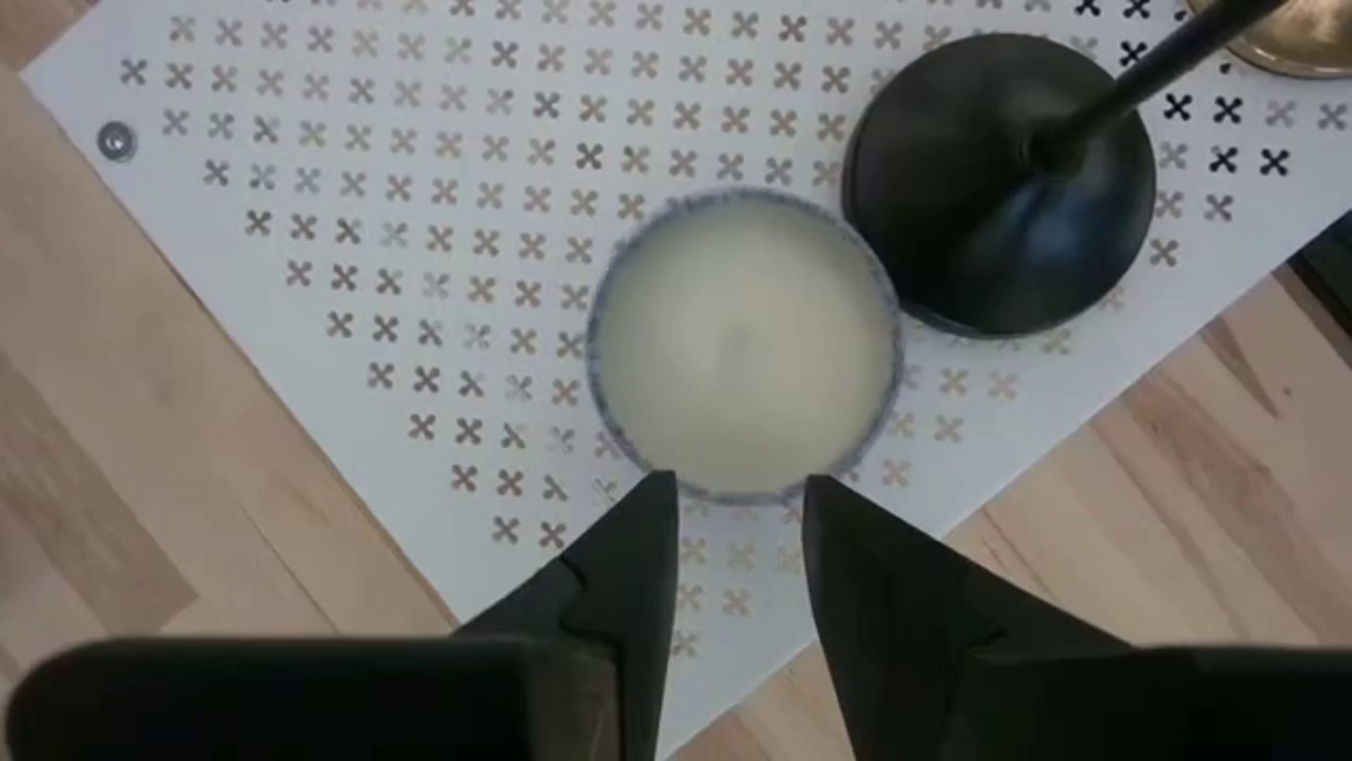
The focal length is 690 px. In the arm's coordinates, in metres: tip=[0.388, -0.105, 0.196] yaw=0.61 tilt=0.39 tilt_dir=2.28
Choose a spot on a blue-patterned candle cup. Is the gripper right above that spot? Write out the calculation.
Blue-patterned candle cup: pixel (744, 324)
Where the gripper would land: (736, 485)
Offset right in the image: about 0.001 m
Offset up in the image: about 0.030 m
Image right, in the arm's axes = (cos(yaw), sin(yaw)) = (cos(0.61), sin(0.61)) = (0.820, 0.573)
Image up, in the arm's axes = (-sin(yaw), cos(yaw)) = (-0.573, 0.820)
Move = offset right * image right + offset up * image up = 0.001 * (0.820, 0.573) + 0.030 * (-0.573, 0.820) = (-0.016, 0.025) m
New position = tip + move = (0.388, -0.105) + (-0.016, 0.025) = (0.372, -0.080) m
Length of the move = sqrt((-0.016)^2 + 0.025^2) = 0.030 m
Lined up (within 0.02 m)? 0.030 >= 0.02, so no
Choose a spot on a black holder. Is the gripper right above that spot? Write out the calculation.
Black holder: pixel (998, 182)
Where the gripper would land: (736, 485)
Offset right in the image: about 0.052 m
Offset up in the image: about 0.059 m
Image right, in the arm's axes = (cos(yaw), sin(yaw)) = (cos(0.61), sin(0.61)) = (0.820, 0.573)
Image up, in the arm's axes = (-sin(yaw), cos(yaw)) = (-0.573, 0.820)
Move = offset right * image right + offset up * image up = 0.052 * (0.820, 0.573) + 0.059 * (-0.573, 0.820) = (0.009, 0.078) m
New position = tip + move = (0.388, -0.105) + (0.009, 0.078) = (0.397, -0.027) m
Length of the move = sqrt(0.009^2 + 0.078^2) = 0.079 m
Lined up (within 0.02 m)? 0.079 >= 0.02, so no
